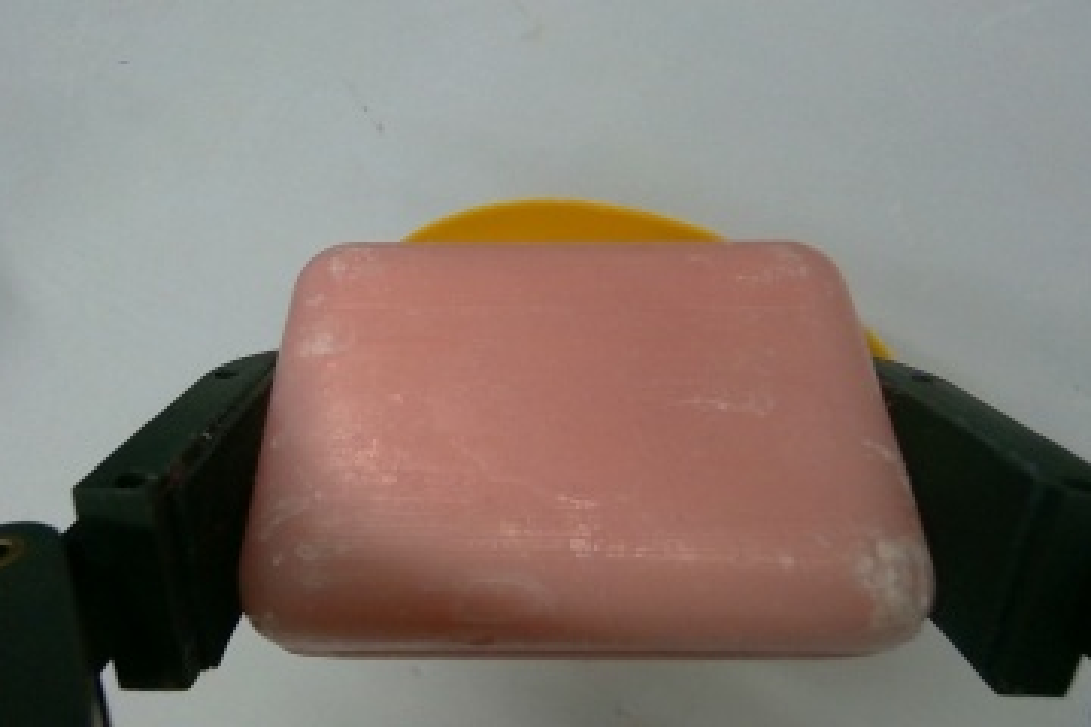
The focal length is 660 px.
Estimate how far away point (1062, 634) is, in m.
0.067
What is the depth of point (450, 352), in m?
0.078
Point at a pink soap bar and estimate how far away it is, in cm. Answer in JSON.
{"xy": [583, 474], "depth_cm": 7.0}
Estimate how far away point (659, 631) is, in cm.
6.4
